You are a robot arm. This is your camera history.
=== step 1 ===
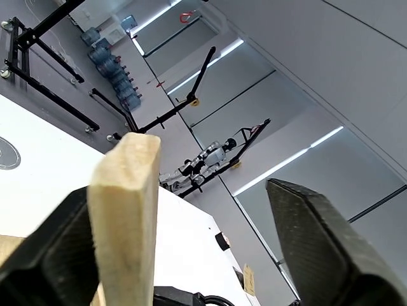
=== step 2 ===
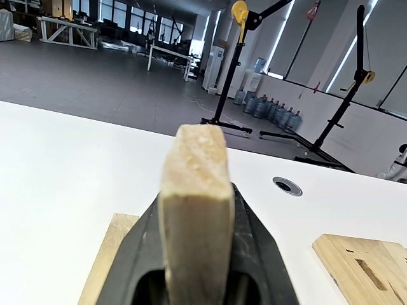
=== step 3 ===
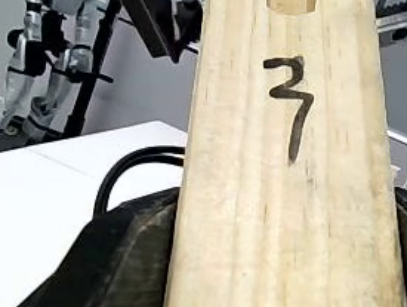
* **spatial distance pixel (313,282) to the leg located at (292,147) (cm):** 2.4
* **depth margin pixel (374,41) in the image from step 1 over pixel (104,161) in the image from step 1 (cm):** 152.6
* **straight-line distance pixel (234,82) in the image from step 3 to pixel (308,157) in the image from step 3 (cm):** 2.1
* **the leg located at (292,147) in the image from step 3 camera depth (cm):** 7.9
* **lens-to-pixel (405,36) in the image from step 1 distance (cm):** 136.7
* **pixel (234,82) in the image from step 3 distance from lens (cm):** 8.8
